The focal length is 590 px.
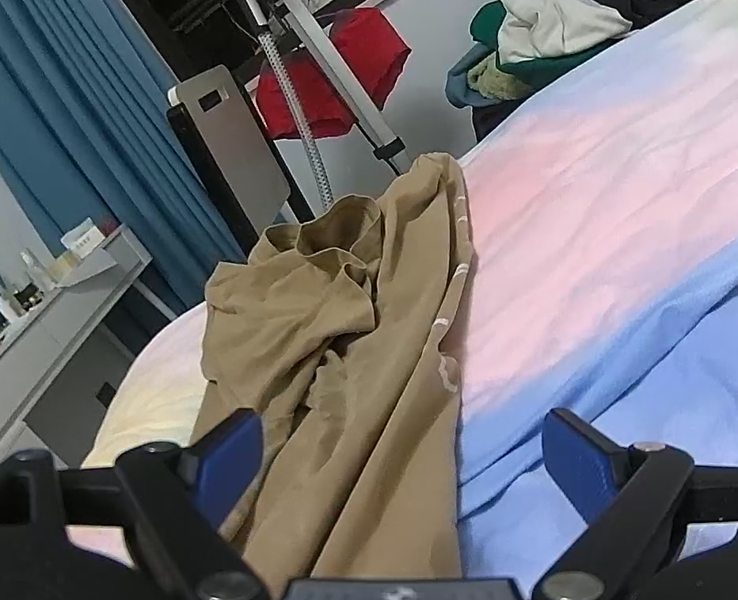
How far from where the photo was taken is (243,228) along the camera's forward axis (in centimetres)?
114.4

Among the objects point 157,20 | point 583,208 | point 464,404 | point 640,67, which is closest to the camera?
point 464,404

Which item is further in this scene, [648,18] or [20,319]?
[20,319]

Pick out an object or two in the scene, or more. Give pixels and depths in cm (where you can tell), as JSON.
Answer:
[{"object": "trousers", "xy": [360, 388]}, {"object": "grey dresser", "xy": [21, 364], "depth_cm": 134.3}]

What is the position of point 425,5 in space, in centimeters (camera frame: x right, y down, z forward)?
(15.4, -84.4, 154.0)

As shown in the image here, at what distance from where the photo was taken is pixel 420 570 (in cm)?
22.2

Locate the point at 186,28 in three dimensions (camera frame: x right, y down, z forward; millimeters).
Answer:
(-690, -999, 1956)

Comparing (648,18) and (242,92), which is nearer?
(648,18)

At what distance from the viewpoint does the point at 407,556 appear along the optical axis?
231 millimetres

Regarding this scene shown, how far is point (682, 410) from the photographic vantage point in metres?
0.218

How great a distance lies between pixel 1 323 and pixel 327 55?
1356 mm

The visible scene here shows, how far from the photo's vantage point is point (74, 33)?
1753 millimetres

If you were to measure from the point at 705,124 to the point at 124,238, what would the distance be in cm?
198.4

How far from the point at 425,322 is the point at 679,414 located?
0.173 metres

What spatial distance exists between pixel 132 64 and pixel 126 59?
0.101 feet

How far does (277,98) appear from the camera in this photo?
137.6cm

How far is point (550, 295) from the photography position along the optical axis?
0.340 m

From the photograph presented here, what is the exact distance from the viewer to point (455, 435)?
29.1 cm
